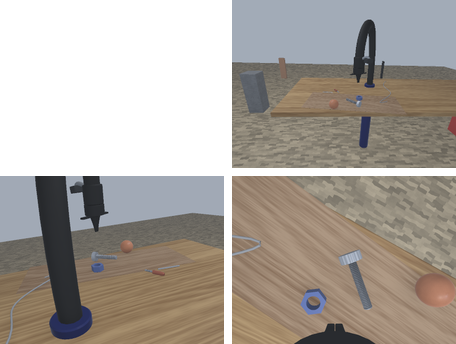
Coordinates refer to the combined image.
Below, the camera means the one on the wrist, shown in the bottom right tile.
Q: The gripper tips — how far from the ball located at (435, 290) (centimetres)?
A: 17.6 centimetres away.
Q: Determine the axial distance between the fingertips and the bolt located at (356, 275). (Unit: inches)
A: Roughly 4.3 inches ahead of the tips.
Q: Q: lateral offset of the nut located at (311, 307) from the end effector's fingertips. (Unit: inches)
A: About 1.7 inches to the left.
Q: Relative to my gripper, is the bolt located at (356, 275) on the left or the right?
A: I'm going with right.
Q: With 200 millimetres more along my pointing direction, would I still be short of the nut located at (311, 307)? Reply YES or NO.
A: NO
